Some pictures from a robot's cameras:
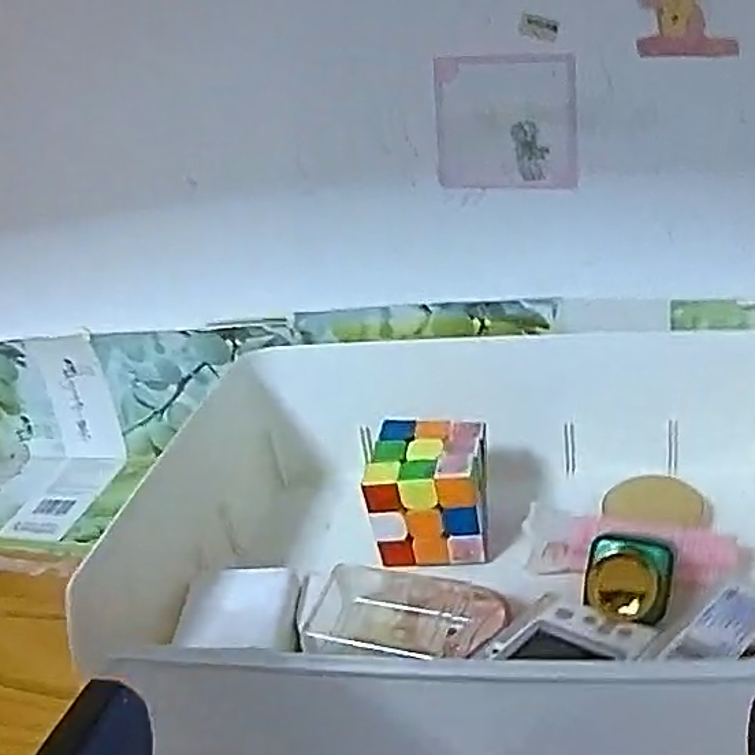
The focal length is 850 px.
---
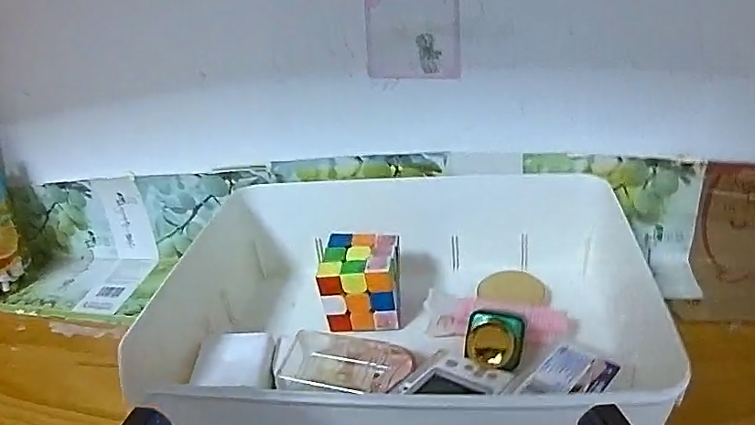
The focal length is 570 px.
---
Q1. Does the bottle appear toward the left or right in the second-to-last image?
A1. Right

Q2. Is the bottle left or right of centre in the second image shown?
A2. Right

